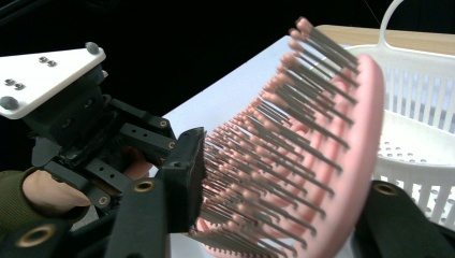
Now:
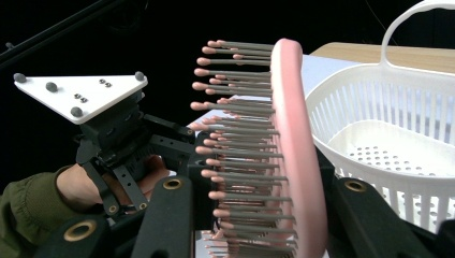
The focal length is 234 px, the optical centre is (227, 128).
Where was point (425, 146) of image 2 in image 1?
[418, 132]
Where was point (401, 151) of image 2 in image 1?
[394, 136]
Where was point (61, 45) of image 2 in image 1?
[32, 22]
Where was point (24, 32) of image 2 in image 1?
out of view
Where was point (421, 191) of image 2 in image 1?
[423, 181]
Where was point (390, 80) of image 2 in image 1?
[387, 63]
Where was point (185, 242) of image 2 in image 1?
on the gripper
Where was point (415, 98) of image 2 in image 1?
[412, 82]
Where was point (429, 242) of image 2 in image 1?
on the gripper
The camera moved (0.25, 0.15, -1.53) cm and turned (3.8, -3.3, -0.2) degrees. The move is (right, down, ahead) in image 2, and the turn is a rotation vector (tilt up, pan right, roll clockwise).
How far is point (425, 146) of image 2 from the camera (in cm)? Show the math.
Same point in image 1: (418, 132)
Lens distortion: small
Corrected for the turn = (418, 132) rotated by (-3.8, 3.3, 0.2) degrees = (442, 149)
Parallax in x = 442 − 425 = 17 px
Pixels from centre = 442 − 227 = 215 px
Depth = (focal length × move right − pixels from centre × move ahead) ÷ parallax = (234 × 0.25 − 215 × (-1.53)) ÷ 17 = (58.5 − (-328.95)) ÷ 17 = 387.45 ÷ 17 = 22.8 cm
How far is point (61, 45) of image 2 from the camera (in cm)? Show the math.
Same point in image 1: (32, 22)
Lens distortion: small
Corrected for the turn = (32, 22) rotated by (-3.8, 3.3, 0.2) degrees = (59, 44)
Parallax in x = 59 − 61 = -2 px, too small to triangulate
Depth ≈ 81.3 cm
